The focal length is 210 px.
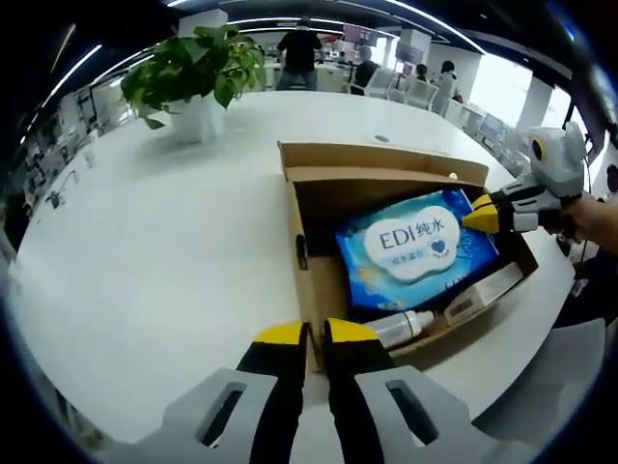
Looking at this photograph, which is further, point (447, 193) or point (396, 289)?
point (447, 193)

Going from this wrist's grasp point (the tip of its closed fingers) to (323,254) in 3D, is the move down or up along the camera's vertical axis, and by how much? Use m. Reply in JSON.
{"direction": "up", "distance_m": 0.022}

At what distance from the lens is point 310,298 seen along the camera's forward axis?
0.12 meters

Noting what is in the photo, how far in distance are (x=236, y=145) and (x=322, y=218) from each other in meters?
0.32

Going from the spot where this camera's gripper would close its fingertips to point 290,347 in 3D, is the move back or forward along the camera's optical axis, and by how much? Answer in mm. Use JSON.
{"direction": "back", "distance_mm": 46}

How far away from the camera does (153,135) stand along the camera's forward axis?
46.7cm

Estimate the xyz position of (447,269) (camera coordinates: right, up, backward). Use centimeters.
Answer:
(13.0, -3.9, -17.0)

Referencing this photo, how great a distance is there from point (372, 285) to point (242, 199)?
0.22 m

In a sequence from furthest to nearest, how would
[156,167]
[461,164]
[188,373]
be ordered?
[156,167] > [461,164] > [188,373]

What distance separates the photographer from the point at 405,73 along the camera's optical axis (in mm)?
2476

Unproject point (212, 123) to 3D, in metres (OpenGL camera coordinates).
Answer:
(-0.255, 0.263, -0.405)

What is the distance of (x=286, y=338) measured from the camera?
0.09 metres

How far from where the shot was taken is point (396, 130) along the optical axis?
0.56m

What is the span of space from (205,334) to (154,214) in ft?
0.74

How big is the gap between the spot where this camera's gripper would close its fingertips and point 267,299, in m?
0.09

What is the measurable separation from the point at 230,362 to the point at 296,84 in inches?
115.67

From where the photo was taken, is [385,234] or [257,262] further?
[257,262]

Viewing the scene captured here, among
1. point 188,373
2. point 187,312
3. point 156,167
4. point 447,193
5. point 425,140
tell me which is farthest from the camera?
point 425,140

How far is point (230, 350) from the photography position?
15.8 centimetres

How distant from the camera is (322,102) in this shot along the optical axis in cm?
68.1

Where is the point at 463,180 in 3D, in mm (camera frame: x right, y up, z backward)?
(254, 87, -280)

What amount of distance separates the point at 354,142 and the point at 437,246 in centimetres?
35.4

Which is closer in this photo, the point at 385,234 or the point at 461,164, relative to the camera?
the point at 385,234

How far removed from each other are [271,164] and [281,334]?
0.33 meters

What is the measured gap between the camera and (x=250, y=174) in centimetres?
33.5

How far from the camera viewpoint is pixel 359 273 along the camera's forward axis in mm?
187

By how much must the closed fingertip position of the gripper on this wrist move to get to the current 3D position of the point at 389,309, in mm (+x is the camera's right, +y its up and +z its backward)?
(69, -22, -44)
